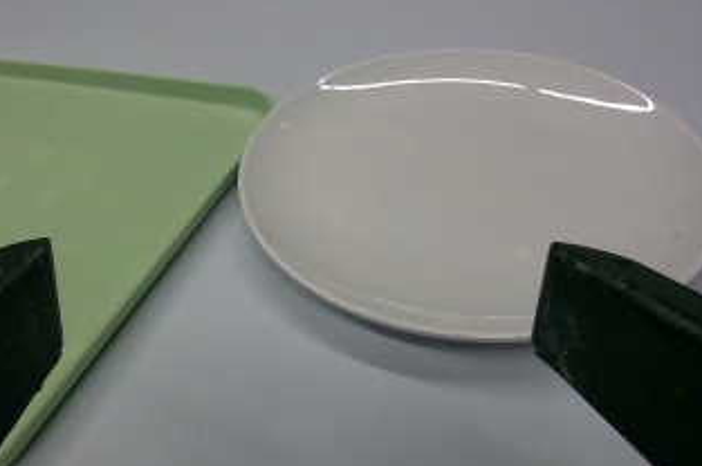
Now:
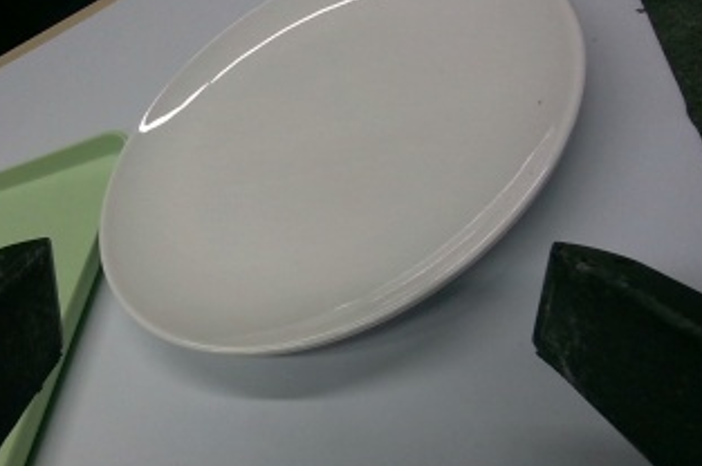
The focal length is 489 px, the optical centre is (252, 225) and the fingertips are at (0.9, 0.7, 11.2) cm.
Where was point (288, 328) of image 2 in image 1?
[394, 305]
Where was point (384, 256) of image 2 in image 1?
[498, 293]
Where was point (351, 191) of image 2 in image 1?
[478, 232]
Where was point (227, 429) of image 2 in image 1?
[323, 372]
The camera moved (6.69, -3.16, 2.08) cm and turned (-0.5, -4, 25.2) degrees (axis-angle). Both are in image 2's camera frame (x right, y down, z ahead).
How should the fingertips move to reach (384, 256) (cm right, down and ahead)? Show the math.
Same point in image 1: (498, 293)
Lens distortion: small
Corrected for the turn = (498, 293) rotated by (0.5, 4, -25.2) degrees = (546, 168)
Parallax in x = 546 − 384 = 162 px
Pixels from centre = 546 − 252 = 294 px
Depth = (focal length × move right − pixels from centre × move ahead) / parallax = (489 × 6.69 − 294 × 2.08) / 162 = (3271.41 − 611.52) / 162 = 2659.89 / 162 = 16.4 cm
Right of the camera = (x − centre x) × depth / focal length = (384 − 252) × 16.4 / 489 = 4.4 cm
Down from the camera = (y − centre y) × depth / focal length = (256 − 225) × 16.4 / 489 = 1.0 cm
Offset = (right, down, depth) − fingertips = (4.4, 1.0, 16.4) − (0.9, 0.7, 11.2) = (3.5, 0.3, 5.2) cm
Between the fingers? no
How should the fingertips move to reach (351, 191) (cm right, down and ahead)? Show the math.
Same point in image 1: (478, 232)
Lens distortion: small
Corrected for the turn = (478, 232) rotated by (0.5, 4, -25.2) degrees = (500, 120)
Parallax in x = 500 − 351 = 149 px
Pixels from centre = 500 − 252 = 248 px
Depth = (focal length × move right − pixels from centre × move ahead) / parallax = (489 × 6.69 − 248 × 2.08) / 149 = (3271.41 − 515.84) / 149 = 2755.57 / 149 = 18.5 cm
Right of the camera = (x − centre x) × depth / focal length = (351 − 252) × 18.5 / 489 = 3.7 cm
Down from the camera = (y − centre y) × depth / focal length = (191 − 225) × 18.5 / 489 = -1.3 cm
Offset = (right, down, depth) − fingertips = (3.7, -1.3, 18.5) − (0.9, 0.7, 11.2) = (2.8, -2.0, 7.3) cm
Between the fingers? no
